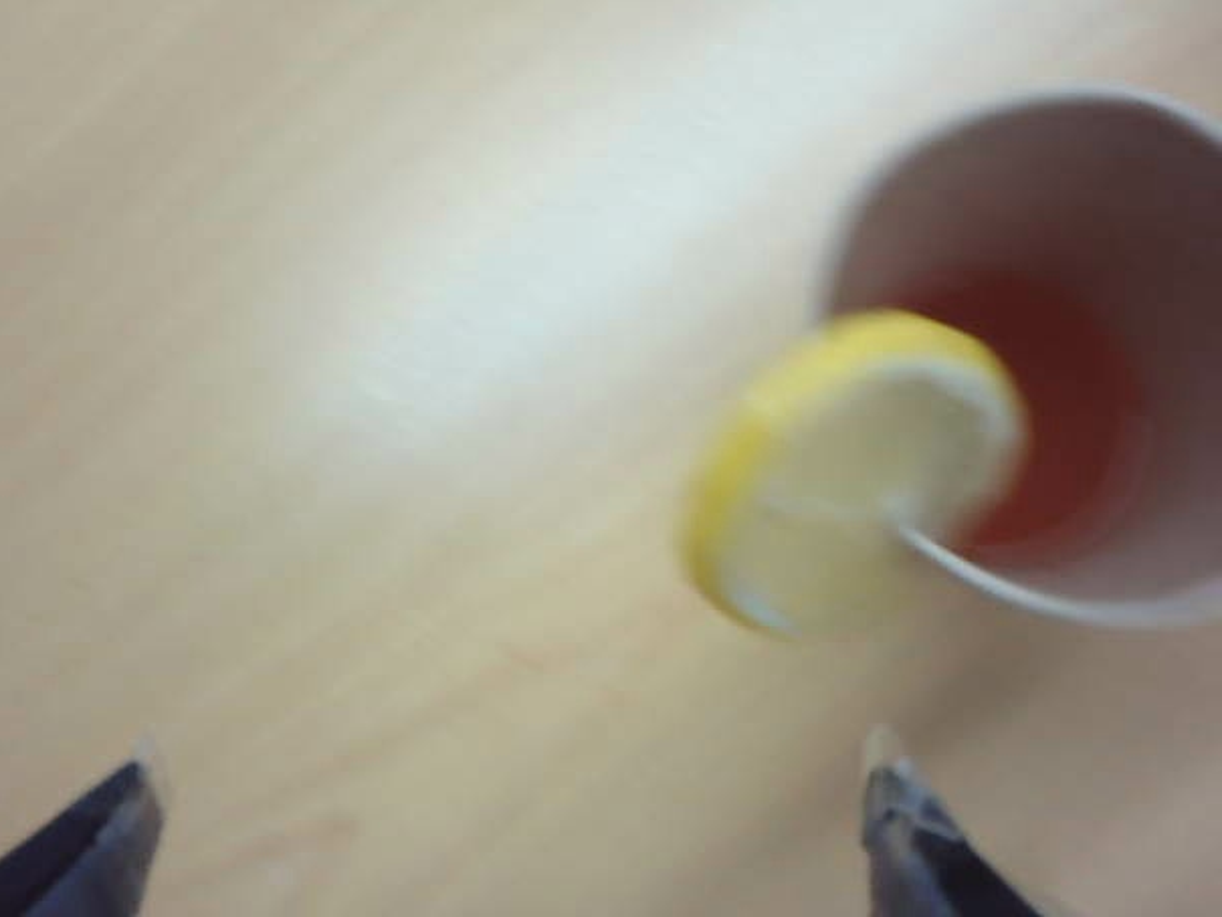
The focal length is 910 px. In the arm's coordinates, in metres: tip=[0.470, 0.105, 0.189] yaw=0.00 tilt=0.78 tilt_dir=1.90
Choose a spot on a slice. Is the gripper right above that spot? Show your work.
Slice: pixel (849, 469)
Going straight down, the gripper lands at: (716, 713)
Error right in the image ≈ 0.035 m
Error up in the image ≈ 0.039 m
Image right, in the arm's axes = (cos(yaw), sin(yaw)) = (cos(0.00), sin(0.00)) = (1.000, 0.000)
Image up, in the arm's axes = (-sin(yaw), cos(yaw)) = (0.000, 1.000)
Move = error right × image right + error up × image up = 0.035 × (1.000, 0.000) + 0.039 × (0.000, 1.000) = (0.035, 0.039) m
Target = tip + move = (0.470, 0.105) + (0.035, 0.039) = (0.505, 0.144) m
Distance to move = √(0.035² + 0.039²) = 0.052 m
Lined up (within 0.02 m)? 0.052 ≥ 0.02, so no
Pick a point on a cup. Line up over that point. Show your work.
Cup: pixel (1061, 352)
Going straight down, the gripper lands at: (716, 713)
Error right in the image ≈ 0.076 m
Error up in the image ≈ 0.077 m
Image right, in the arm's axes = (cos(yaw), sin(yaw)) = (cos(0.00), sin(0.00)) = (1.000, 0.000)
Image up, in the arm's axes = (-sin(yaw), cos(yaw)) = (0.000, 1.000)
Move = error right × image right + error up × image up = 0.076 × (1.000, 0.000) + 0.077 × (0.000, 1.000) = (0.076, 0.077) m
Target = tip + move = (0.470, 0.105) + (0.076, 0.077) = (0.546, 0.182) m
Distance to move = √(0.076² + 0.077²) = 0.108 m
Lined up to begin with (within 0.02 m)? 0.108 ≥ 0.02, so no
